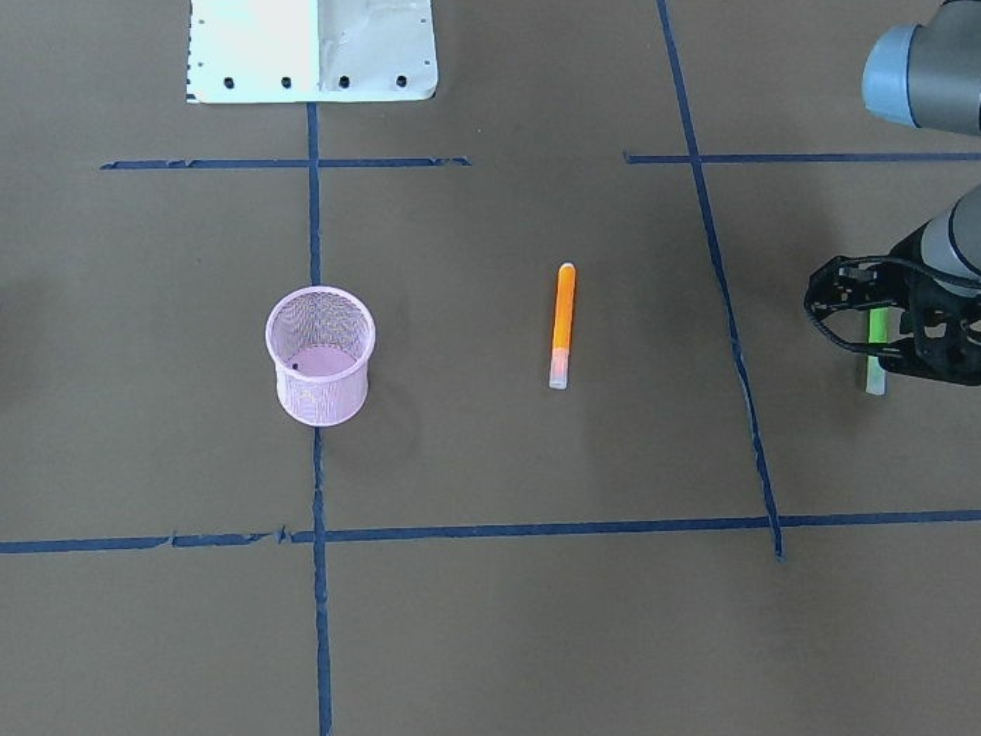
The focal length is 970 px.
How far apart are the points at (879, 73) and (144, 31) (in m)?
0.73
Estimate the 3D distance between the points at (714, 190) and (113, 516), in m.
0.68
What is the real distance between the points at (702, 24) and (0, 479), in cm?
89.3
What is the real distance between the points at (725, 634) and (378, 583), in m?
0.29
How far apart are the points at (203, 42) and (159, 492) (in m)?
0.50
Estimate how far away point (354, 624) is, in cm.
80.4
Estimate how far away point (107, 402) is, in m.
0.88
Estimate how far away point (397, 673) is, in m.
0.79
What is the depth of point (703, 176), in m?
1.01
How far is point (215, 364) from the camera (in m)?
0.90
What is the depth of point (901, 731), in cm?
78.4
